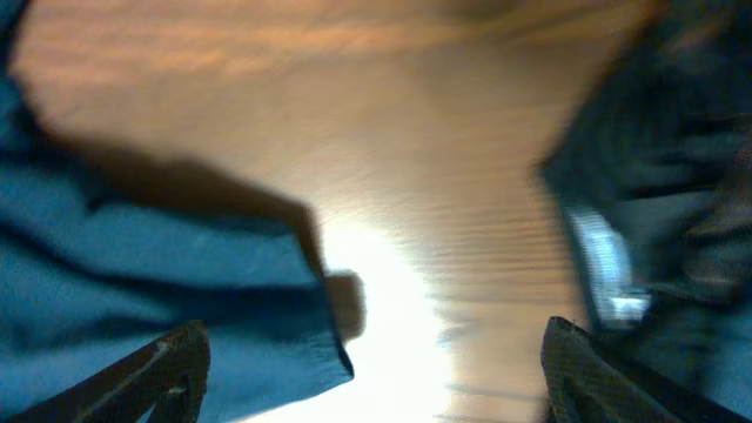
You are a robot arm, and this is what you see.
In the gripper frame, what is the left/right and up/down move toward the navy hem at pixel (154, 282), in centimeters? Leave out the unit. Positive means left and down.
(15.4, 8.6)

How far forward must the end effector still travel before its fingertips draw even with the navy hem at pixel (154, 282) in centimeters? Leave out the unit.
14.8

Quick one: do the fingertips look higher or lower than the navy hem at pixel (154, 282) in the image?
lower

